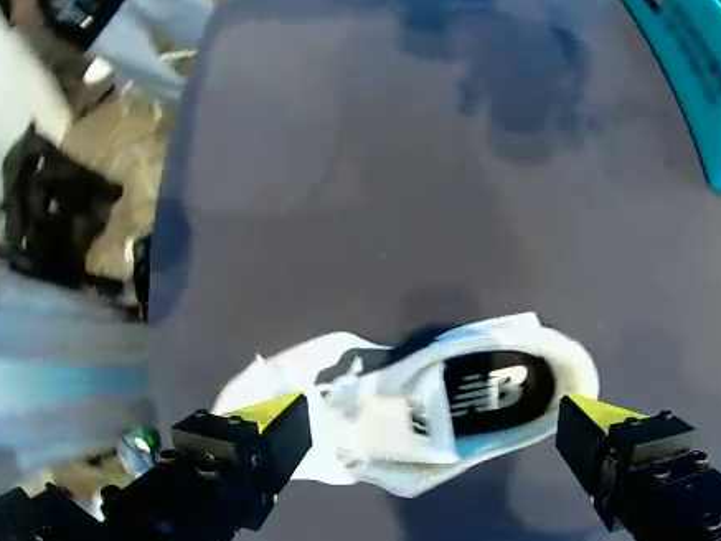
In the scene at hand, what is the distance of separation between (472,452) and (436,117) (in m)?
0.286

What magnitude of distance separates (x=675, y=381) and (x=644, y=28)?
445mm

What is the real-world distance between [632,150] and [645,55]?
0.173 meters

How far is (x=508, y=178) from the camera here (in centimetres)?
27.9

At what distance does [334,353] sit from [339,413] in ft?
0.213

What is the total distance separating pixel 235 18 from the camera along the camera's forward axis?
1.384ft

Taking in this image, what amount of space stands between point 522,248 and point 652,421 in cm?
22.9

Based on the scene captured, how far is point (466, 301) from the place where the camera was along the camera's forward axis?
272mm

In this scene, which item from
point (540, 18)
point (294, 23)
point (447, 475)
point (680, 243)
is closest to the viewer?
point (447, 475)

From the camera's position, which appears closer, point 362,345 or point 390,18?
point 362,345

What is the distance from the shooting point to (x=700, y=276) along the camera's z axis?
215 mm

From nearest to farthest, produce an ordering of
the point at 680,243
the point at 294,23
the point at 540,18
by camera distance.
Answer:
the point at 680,243 → the point at 540,18 → the point at 294,23

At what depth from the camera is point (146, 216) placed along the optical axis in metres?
1.398

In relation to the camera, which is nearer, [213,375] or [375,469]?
[375,469]

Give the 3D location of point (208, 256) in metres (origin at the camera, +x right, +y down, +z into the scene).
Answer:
(-0.161, -0.014, 0.340)

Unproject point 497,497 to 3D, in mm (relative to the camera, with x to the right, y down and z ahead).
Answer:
(108, 199, 237)

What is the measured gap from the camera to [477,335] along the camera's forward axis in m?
0.189

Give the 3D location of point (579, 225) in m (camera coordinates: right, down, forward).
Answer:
(0.189, -0.041, 0.257)

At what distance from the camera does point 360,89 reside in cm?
33.2

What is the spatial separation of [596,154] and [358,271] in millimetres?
251

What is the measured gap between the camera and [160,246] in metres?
0.362

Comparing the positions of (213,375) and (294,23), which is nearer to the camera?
(213,375)

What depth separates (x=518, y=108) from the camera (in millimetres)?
288
